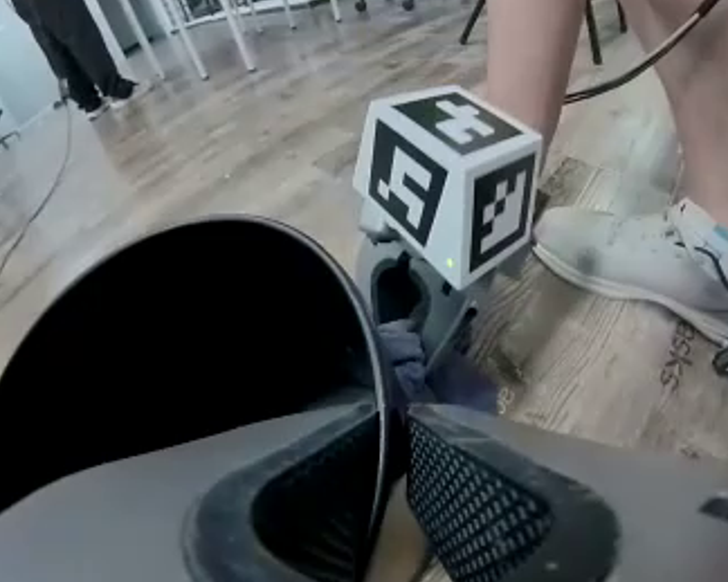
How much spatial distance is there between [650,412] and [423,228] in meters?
0.315

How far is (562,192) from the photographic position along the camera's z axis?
1.492 ft

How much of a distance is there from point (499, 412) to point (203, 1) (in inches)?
208.93

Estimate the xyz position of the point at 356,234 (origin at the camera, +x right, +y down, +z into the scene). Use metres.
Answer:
(-0.013, -0.086, 0.512)

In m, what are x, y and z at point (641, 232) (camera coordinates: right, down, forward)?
(0.293, -0.053, 0.289)

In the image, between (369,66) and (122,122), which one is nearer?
(369,66)

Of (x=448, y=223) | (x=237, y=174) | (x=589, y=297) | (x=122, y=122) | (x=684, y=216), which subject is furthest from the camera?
(x=122, y=122)

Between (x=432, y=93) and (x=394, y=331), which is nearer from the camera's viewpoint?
(x=432, y=93)

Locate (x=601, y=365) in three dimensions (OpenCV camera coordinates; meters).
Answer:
(0.247, 0.086, 0.311)

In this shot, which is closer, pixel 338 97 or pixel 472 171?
pixel 472 171

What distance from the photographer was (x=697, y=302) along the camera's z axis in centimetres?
25.6

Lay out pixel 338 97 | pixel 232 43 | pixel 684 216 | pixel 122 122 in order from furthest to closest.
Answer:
pixel 232 43 → pixel 122 122 → pixel 338 97 → pixel 684 216

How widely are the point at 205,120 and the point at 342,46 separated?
2.085 feet

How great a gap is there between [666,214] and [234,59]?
1965 mm

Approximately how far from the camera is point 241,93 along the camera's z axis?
1.092 m

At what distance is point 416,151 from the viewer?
143mm

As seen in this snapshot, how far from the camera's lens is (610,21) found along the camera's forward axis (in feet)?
2.723

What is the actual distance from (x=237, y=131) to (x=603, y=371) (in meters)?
0.996

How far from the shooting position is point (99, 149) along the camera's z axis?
3.979ft

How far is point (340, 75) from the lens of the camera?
0.956 m

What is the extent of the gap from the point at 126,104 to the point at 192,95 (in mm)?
774

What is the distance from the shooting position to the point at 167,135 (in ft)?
3.356

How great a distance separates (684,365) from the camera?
0.277 m
